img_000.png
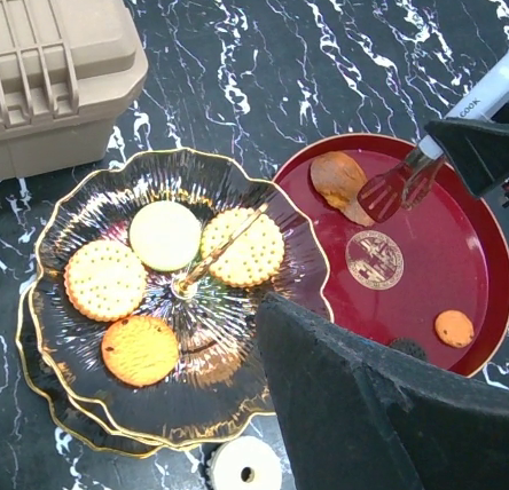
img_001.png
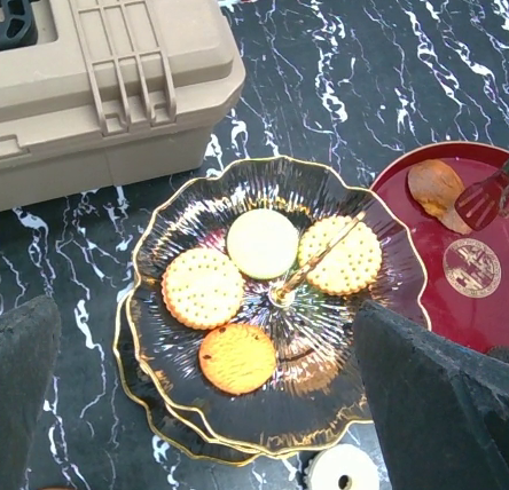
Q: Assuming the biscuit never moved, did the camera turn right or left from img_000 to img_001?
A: left
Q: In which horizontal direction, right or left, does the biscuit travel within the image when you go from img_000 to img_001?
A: right
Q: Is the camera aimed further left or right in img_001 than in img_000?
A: left
